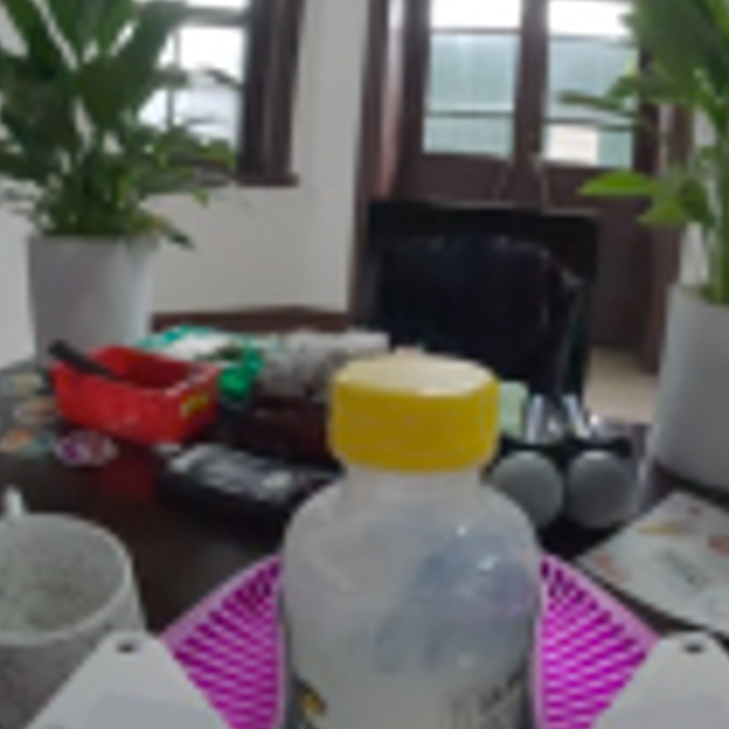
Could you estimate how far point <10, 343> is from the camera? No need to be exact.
1307 mm
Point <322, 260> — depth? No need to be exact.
3581 mm
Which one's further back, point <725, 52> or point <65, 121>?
Point <65, 121>
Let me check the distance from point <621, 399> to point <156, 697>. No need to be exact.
2928 mm
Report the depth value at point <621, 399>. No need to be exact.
2727 mm
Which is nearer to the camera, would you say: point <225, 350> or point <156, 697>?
Point <156, 697>
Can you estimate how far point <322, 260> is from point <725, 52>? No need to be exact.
3241 mm
